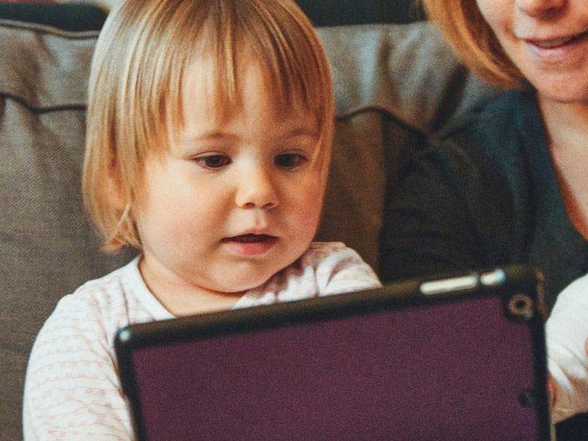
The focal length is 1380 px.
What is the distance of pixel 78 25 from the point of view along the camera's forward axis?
6.70 ft

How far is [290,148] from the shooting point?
3.96 feet

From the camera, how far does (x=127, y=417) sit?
1.17 metres

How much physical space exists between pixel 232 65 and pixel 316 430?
39 centimetres

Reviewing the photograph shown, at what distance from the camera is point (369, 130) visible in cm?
148

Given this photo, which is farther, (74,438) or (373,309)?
(74,438)

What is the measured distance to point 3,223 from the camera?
4.41 ft

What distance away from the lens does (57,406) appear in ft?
3.79

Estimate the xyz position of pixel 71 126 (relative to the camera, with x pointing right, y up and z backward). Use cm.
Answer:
(-22, 9, -139)

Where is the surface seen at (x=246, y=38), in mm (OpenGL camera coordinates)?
(-41, 156, -1177)

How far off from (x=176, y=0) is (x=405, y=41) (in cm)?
46

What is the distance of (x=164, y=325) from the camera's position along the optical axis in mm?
853

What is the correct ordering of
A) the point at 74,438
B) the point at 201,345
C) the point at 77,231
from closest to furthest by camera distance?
the point at 201,345 < the point at 74,438 < the point at 77,231

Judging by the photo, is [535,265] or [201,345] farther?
[535,265]

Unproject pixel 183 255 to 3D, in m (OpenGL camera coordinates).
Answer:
(-0.10, -0.03, -1.20)

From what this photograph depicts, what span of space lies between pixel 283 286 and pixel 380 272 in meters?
0.17

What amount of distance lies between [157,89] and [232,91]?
0.07m

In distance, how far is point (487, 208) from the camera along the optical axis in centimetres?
138

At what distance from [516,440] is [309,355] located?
0.15m

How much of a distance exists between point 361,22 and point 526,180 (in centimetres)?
103

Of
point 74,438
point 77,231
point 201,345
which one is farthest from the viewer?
point 77,231

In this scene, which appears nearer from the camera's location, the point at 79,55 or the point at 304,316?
the point at 304,316

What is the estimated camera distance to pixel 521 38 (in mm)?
1334
